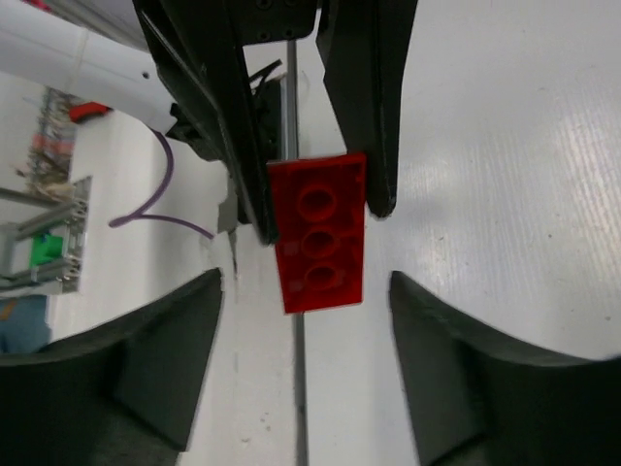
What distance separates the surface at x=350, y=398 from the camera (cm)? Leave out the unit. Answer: 38.4
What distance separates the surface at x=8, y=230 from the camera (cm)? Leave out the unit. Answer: 88.0
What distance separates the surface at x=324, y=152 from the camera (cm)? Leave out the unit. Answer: 46.8
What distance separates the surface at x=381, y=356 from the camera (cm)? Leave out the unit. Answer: 37.6
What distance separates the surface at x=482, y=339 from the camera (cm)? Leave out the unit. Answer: 8.1
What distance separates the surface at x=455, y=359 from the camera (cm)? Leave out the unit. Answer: 7.5
